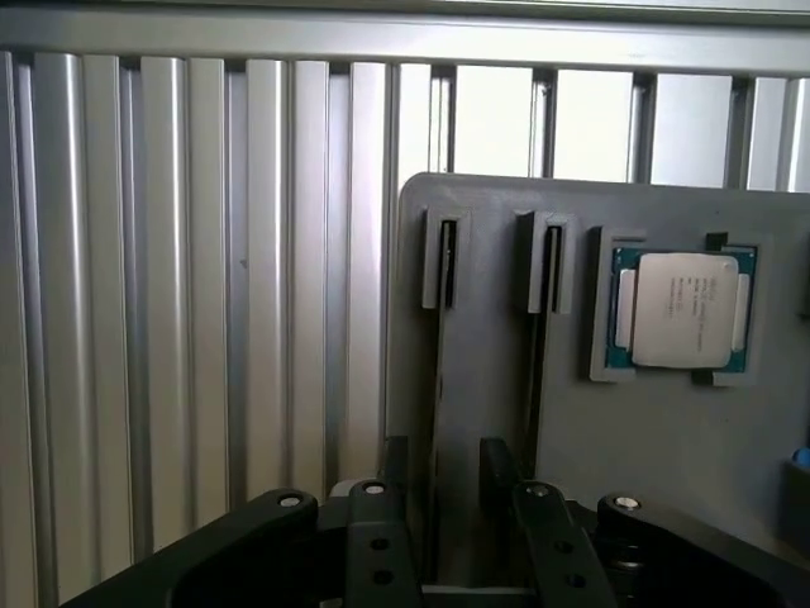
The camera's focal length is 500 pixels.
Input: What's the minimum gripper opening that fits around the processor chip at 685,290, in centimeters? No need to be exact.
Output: about 4 centimeters
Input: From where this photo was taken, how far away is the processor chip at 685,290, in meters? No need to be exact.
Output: about 0.18 meters
